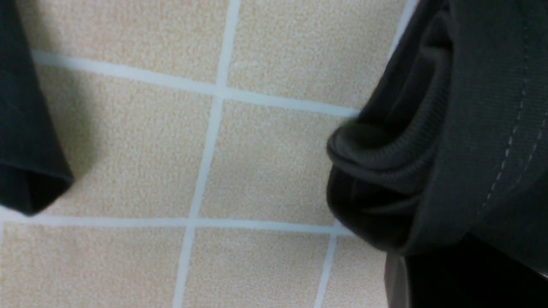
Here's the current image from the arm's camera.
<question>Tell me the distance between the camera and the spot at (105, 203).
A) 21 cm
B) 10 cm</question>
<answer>B</answer>
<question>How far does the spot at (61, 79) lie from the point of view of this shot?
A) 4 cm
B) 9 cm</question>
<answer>B</answer>
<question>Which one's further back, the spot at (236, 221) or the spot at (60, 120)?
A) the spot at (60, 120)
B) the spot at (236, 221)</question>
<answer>B</answer>
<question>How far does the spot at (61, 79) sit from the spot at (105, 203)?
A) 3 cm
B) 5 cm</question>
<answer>A</answer>
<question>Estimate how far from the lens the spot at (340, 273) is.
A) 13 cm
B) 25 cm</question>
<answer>A</answer>
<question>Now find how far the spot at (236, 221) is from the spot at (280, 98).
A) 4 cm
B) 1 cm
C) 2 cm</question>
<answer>A</answer>
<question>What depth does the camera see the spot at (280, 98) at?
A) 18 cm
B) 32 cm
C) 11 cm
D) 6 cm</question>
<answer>C</answer>
